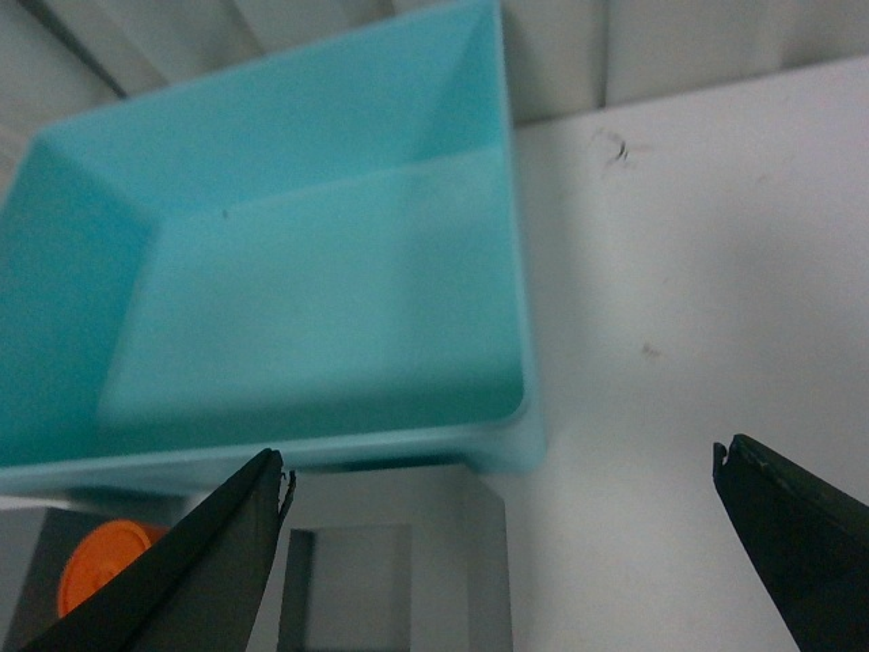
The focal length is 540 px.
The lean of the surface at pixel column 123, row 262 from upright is 5°.
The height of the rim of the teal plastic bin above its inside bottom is 10 cm.
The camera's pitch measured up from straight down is 31°.
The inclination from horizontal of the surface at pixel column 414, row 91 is 89°.
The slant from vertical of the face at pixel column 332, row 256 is 88°.
